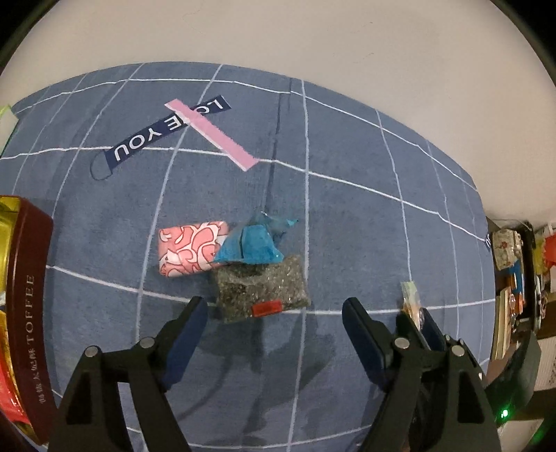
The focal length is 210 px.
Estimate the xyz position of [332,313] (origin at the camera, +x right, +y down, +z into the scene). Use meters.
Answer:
(0.048, 0.060, 0.164)

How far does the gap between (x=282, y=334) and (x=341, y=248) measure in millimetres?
89

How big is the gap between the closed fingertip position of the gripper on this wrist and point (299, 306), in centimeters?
2.1

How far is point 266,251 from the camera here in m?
0.12

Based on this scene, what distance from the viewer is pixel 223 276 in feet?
0.41

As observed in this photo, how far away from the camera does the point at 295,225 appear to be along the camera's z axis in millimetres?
177

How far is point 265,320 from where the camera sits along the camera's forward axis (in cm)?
15.0

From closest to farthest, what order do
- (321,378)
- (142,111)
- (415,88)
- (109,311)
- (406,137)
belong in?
(109,311)
(321,378)
(142,111)
(415,88)
(406,137)

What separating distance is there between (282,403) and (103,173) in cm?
25.3

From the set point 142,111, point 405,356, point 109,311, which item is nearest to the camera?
point 405,356

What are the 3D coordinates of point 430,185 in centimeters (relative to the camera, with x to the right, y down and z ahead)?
(23.8, -8.2, 25.4)

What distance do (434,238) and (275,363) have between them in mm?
246

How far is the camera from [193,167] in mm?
168

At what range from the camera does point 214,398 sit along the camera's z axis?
0.12 meters

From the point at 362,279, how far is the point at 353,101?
0.26 metres

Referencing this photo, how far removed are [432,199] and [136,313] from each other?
37.0 centimetres

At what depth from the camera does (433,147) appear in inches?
11.75

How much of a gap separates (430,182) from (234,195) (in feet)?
0.96

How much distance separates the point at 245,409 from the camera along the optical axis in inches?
4.92

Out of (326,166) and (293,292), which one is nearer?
(293,292)

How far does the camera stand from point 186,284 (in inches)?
5.62

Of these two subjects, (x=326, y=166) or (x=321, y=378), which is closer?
(x=321, y=378)

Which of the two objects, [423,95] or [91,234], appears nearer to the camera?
[91,234]

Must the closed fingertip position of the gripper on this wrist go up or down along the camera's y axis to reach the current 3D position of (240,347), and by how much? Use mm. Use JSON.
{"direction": "down", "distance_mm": 44}

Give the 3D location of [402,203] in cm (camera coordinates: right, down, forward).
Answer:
(15.4, -4.4, 22.1)

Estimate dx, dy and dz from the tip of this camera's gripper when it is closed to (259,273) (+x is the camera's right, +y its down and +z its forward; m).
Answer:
(-0.009, -0.014, 0.001)

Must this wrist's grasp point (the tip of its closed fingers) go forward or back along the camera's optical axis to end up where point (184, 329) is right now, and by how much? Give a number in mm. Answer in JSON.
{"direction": "back", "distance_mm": 53}
